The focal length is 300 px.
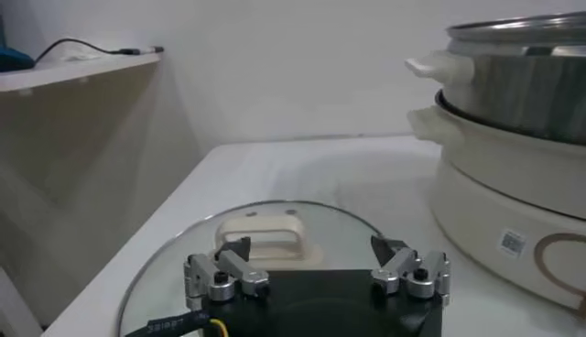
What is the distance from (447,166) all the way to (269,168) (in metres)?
0.320

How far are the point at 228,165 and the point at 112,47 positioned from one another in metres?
0.375

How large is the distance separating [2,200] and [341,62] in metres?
1.030

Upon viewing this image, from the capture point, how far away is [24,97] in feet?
2.350

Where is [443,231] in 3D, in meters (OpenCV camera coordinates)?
(0.175, 0.071, 0.355)

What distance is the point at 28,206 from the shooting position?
0.868 meters

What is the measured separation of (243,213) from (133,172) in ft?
1.637

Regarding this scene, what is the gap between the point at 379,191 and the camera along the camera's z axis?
1.476ft

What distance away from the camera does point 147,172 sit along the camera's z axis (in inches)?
30.31

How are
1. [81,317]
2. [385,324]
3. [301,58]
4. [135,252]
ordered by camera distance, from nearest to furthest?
[385,324]
[81,317]
[135,252]
[301,58]

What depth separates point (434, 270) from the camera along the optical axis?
0.520 ft

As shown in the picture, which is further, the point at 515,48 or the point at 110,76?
the point at 110,76

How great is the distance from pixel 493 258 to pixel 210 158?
1.696ft

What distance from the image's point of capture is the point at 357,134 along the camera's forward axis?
664 mm

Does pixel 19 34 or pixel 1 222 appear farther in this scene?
pixel 1 222

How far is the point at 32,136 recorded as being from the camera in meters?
0.763

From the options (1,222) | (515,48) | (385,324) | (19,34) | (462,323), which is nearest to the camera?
(385,324)

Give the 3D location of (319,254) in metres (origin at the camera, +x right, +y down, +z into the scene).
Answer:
(0.023, 0.082, 0.298)

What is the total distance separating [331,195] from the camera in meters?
0.454

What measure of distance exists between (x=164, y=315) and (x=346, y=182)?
1.026ft

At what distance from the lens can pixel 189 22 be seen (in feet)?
1.990

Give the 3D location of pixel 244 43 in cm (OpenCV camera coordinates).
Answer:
(-10.6, -26.0, 61.1)

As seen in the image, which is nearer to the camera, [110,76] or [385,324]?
[385,324]
